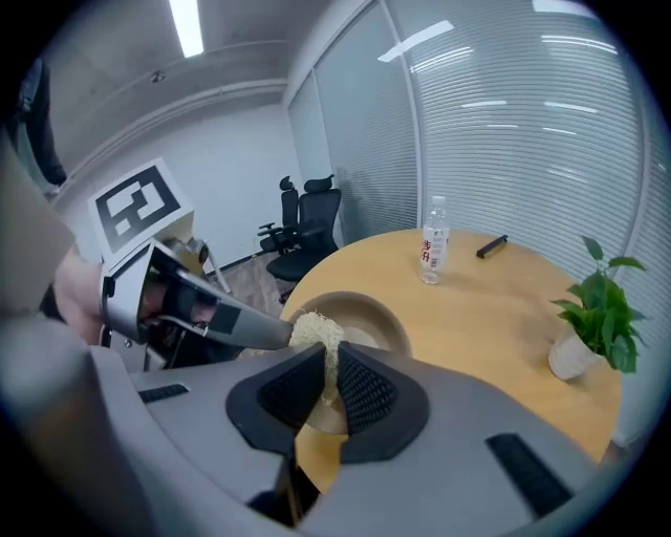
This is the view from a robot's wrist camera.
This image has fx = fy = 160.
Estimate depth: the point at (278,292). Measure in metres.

Somewhere near 2.00 m.

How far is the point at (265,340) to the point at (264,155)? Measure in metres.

Close to 3.40 m.

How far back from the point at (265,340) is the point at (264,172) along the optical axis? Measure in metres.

The point at (264,172) is farther by 2.48 m.

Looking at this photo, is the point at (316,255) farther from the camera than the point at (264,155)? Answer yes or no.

No.

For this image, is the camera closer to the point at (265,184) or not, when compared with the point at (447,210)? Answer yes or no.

No.

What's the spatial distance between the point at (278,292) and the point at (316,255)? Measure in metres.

That's roughly 0.89 m.

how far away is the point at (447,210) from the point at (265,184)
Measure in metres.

2.99 m

